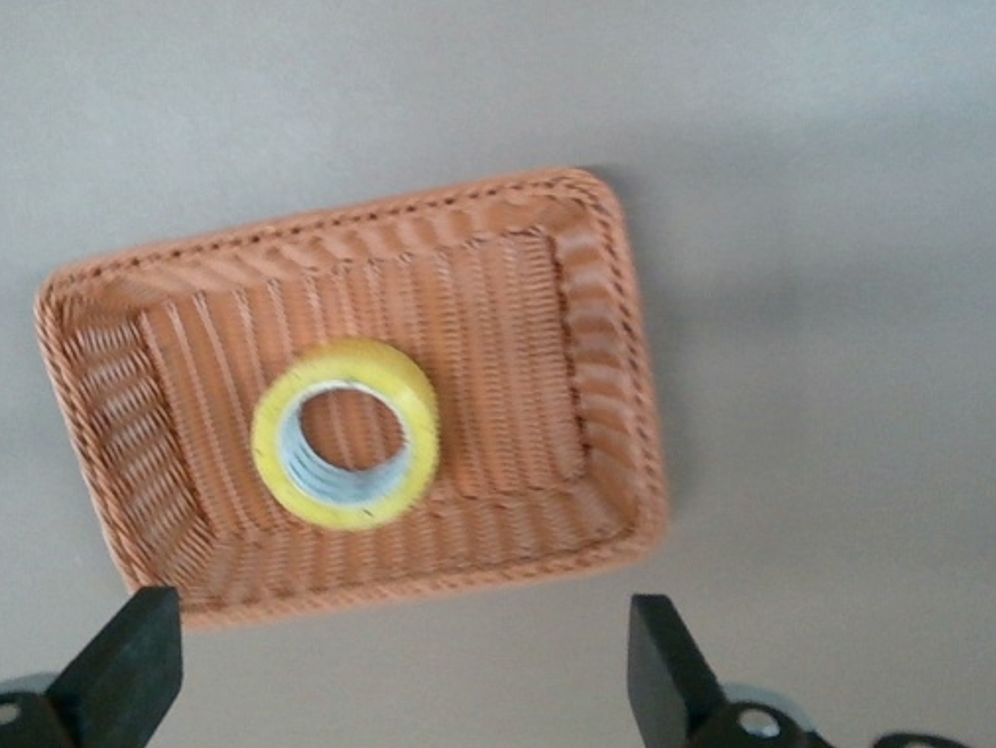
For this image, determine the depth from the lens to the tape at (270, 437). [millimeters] 463 mm
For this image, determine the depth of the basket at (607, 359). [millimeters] 461 mm
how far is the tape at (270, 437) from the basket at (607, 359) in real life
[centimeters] 20.9 cm
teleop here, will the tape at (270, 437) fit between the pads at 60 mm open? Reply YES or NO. NO
